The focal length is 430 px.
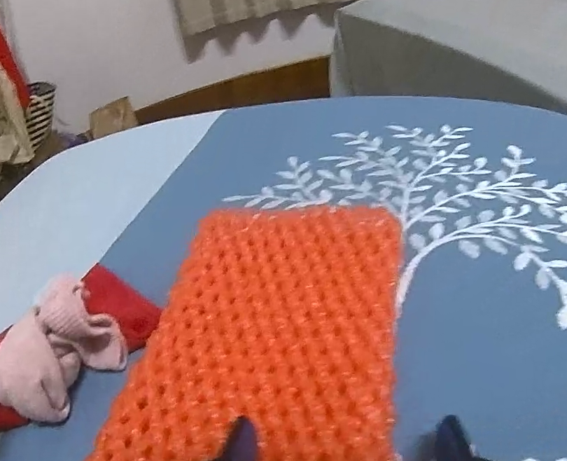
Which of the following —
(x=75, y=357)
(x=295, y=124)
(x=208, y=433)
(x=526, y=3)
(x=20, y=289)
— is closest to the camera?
(x=208, y=433)

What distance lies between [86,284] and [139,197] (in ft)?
0.348

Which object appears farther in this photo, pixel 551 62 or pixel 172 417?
pixel 551 62

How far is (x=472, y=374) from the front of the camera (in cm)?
13.0

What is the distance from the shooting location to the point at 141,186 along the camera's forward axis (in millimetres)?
315

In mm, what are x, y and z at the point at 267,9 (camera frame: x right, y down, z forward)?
(-108, -1018, 1782)

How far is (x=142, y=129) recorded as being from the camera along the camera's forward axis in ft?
1.401

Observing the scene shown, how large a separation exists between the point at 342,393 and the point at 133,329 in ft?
0.329

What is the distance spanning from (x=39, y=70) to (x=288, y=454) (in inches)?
87.17

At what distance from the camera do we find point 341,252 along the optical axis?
0.546ft

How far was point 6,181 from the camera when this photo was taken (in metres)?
1.239

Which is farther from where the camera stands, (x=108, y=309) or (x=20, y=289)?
(x=20, y=289)

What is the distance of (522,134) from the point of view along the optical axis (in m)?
0.265

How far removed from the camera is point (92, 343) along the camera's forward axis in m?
0.164

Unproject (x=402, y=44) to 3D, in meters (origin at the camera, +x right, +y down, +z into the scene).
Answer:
(0.286, -0.502, 1.027)

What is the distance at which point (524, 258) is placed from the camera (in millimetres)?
168

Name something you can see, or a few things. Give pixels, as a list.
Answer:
- orange foam net (269, 382)

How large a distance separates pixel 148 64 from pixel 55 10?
0.570m
